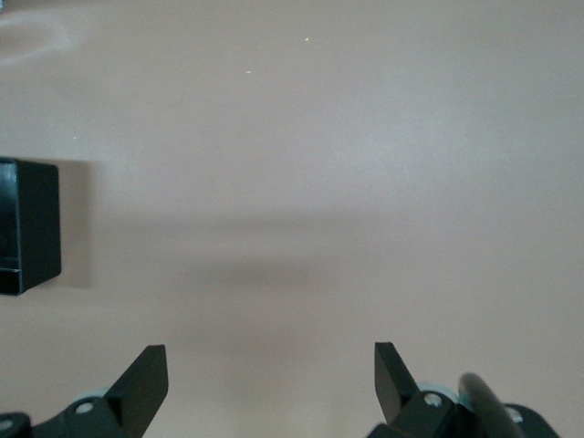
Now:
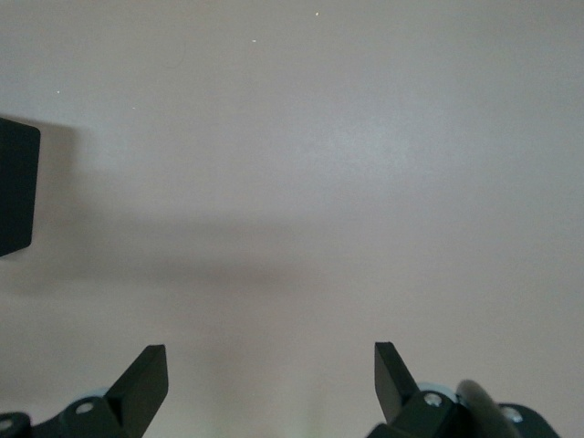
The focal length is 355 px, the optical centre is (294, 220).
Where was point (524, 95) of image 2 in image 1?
[528, 99]
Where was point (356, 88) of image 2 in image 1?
[351, 109]
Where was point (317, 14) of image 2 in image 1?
[306, 40]
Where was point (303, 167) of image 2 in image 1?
[305, 190]
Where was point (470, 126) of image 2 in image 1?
[472, 136]
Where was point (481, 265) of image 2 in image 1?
[496, 278]
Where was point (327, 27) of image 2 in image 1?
[317, 52]
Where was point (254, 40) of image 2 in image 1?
[248, 72]
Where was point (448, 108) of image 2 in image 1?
[448, 119]
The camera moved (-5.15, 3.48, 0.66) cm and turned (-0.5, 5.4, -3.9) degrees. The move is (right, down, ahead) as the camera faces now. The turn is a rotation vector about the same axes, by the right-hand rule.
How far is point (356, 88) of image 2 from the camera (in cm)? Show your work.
In image 1: (351, 109)
Lens distortion: small
Without the rotation = (351, 109) rotated by (0.5, -5.4, 3.9) degrees = (325, 110)
Shift in x = 325 - 356 = -31 px
Pixels from centre = 325 - 294 = 31 px
Depth = (focal length × move right - pixels from centre × move ahead) / shift = (355 × (-5.15) - 31 × 0.66) / (-31) = (-1828.25 - 20.46) / (-31) = -1848.71 / (-31) = 59.6 cm
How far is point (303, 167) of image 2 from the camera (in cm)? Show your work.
In image 1: (305, 190)
Lens distortion: small
Without the rotation = (305, 190) rotated by (0.5, -5.4, 3.9) degrees = (274, 187)
Shift in x = 274 - 303 = -29 px
Pixels from centre = 274 - 294 = -20 px
Depth = (focal length × move right - pixels from centre × move ahead) / shift = (355 × (-5.15) - (-20) × 0.66) / (-29) = (-1828.25 - (-13.2)) / (-29) = -1815.05 / (-29) = 62.6 cm
